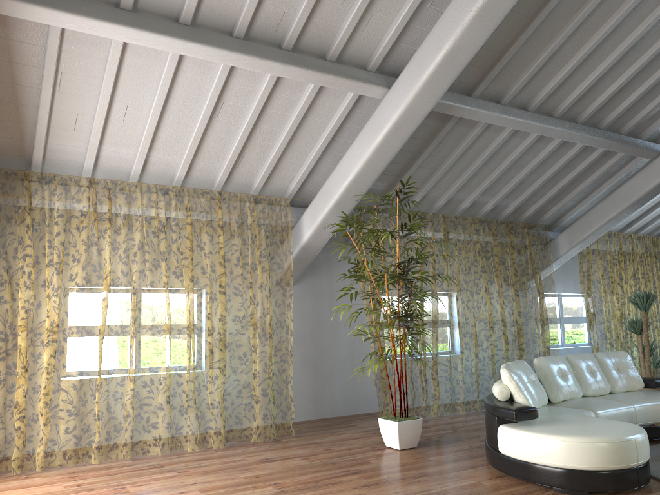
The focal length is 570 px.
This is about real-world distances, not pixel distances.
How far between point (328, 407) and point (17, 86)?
4.94 meters

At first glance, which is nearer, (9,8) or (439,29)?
(9,8)

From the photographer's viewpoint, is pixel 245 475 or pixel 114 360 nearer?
pixel 245 475

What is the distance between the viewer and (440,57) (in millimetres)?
4564

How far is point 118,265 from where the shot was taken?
481 inches

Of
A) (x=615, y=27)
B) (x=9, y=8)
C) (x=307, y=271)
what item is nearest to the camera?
(x=9, y=8)

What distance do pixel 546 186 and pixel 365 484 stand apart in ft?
17.4

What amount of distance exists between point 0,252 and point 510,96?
11.2 m

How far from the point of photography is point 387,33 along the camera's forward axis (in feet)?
16.2

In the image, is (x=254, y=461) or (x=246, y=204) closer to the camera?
(x=254, y=461)

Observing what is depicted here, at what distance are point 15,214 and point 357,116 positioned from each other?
949 centimetres

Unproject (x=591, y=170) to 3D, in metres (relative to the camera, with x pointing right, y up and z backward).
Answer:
(3.58, 1.05, -7.82)

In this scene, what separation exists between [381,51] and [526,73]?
171 cm

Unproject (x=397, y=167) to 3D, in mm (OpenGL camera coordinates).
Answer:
(780, 929, -6620)

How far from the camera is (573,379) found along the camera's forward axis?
18.0ft

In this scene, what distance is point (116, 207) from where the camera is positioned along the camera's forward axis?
39.5 feet

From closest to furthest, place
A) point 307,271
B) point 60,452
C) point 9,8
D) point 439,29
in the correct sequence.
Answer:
point 9,8 < point 439,29 < point 307,271 < point 60,452

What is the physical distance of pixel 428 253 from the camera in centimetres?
1164

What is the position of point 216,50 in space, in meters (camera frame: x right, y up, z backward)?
(-0.86, 1.49, -4.33)

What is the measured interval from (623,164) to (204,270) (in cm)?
785

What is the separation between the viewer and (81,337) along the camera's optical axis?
11.0 m

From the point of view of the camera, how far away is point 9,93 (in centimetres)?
449

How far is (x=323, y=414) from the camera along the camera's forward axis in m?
7.20
